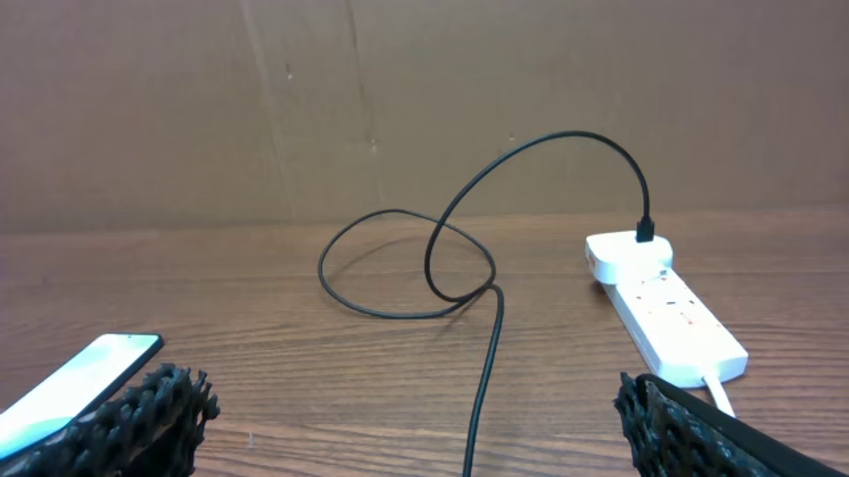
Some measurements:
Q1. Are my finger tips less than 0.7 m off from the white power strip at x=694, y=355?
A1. Yes

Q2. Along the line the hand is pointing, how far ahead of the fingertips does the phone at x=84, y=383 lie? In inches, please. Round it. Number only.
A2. 8

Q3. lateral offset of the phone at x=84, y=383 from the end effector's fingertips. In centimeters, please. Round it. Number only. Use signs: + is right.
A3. -30

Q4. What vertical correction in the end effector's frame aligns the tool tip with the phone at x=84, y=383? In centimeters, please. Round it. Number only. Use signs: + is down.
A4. 20

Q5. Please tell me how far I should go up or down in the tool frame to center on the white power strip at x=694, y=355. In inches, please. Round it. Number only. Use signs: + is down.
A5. 5

